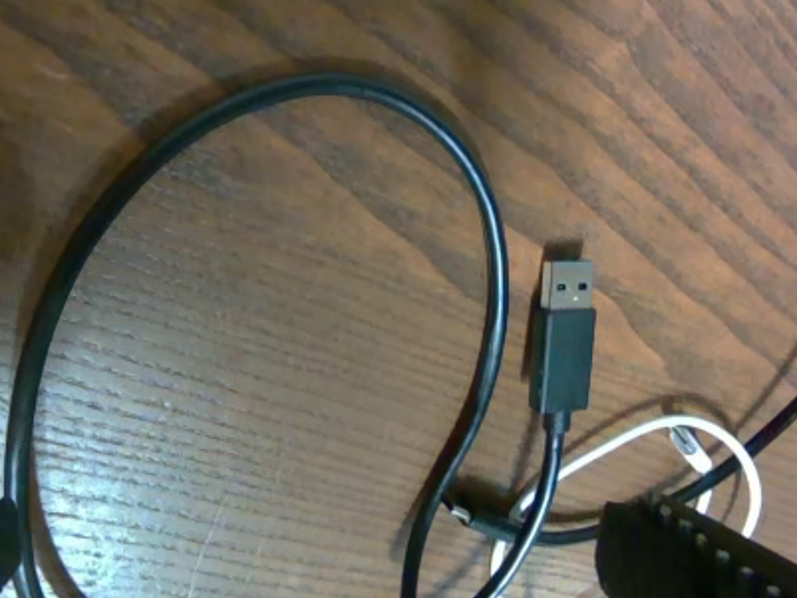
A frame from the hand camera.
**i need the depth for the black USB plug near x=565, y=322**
165 millimetres from the camera.

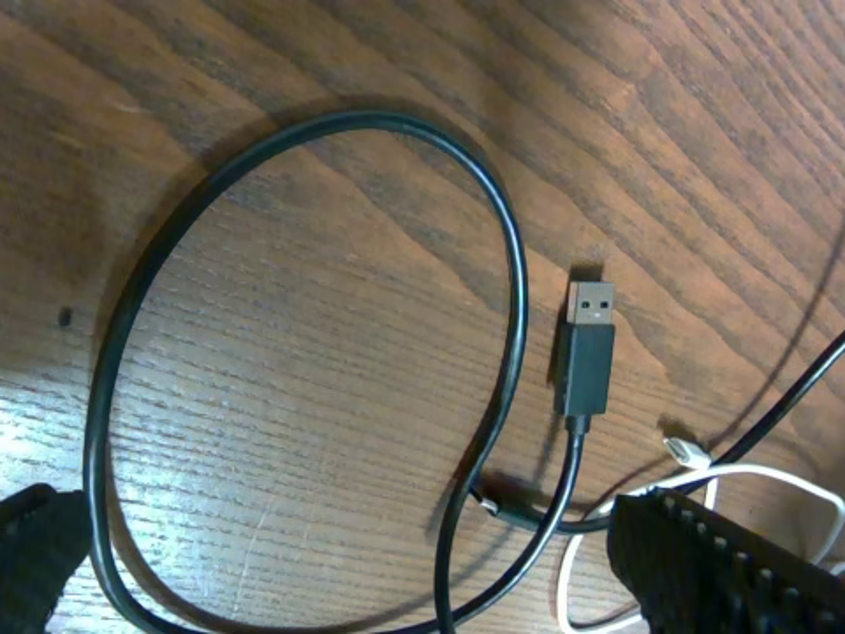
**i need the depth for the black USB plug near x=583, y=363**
168 millimetres from the camera.

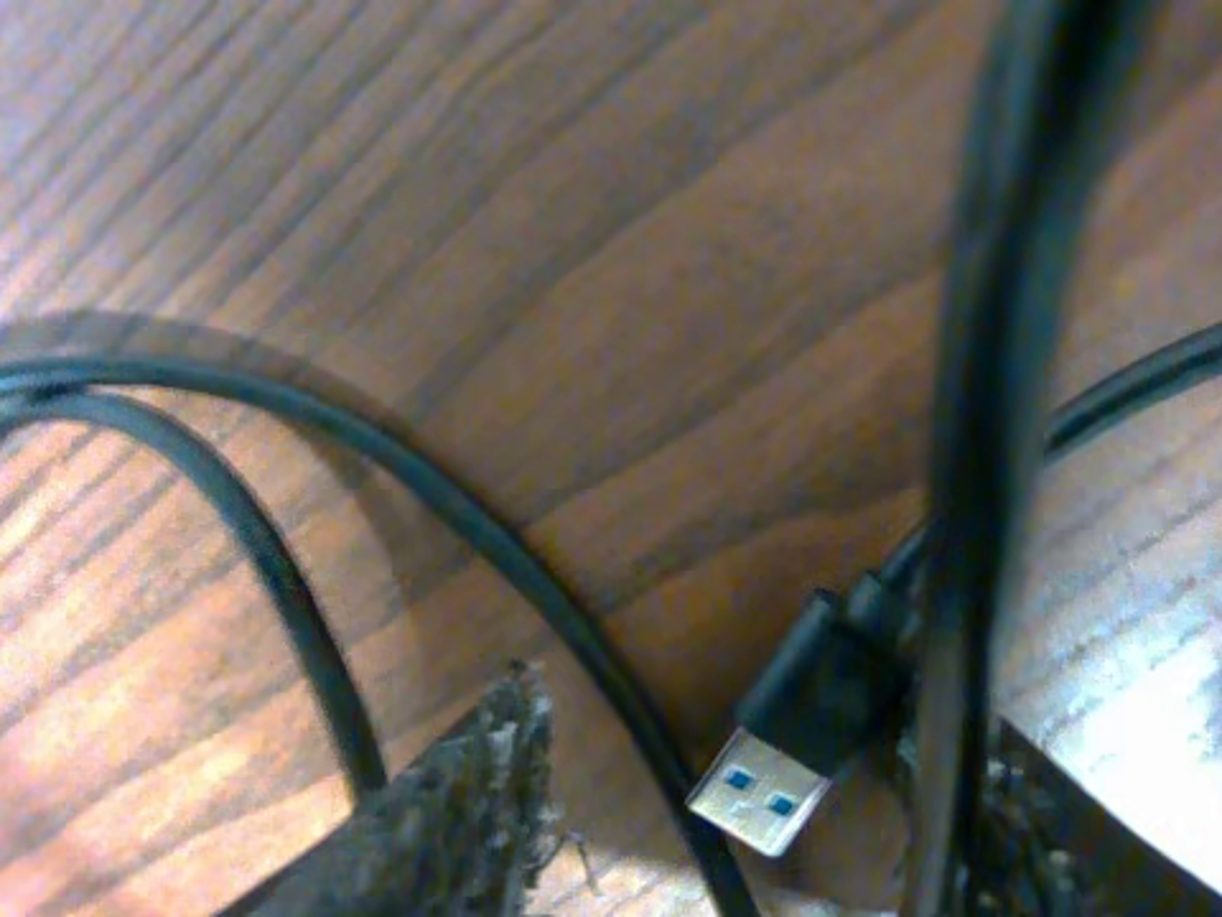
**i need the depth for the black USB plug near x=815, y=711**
94 millimetres from the camera.

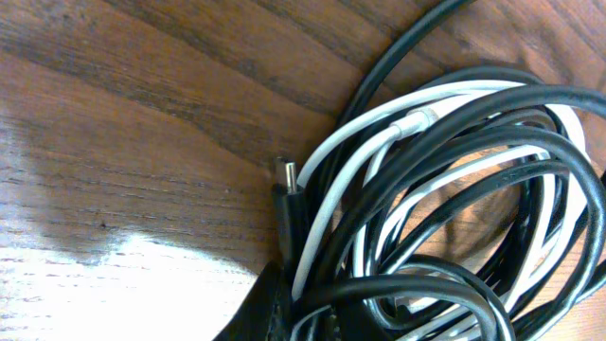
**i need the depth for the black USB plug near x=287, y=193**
75 millimetres from the camera.

